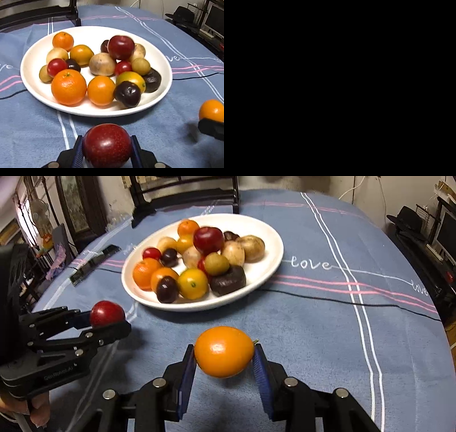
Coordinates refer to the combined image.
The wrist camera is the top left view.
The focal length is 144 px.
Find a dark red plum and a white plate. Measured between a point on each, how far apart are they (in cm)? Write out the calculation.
Dark red plum: pixel (107, 147), depth ≈ 9.0 cm
White plate: pixel (162, 64), depth ≈ 24.3 cm
Gap across the image ≈ 14.3 cm
Depth gap = 24.3 − 9.0 = 15.3 cm
Straight-line distance = √(gap across the image² + depth gap²) = √(14.3² + 15.3²) = 20.9 cm
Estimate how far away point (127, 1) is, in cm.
97.8
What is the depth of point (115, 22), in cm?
42.1
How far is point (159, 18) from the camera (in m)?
0.519
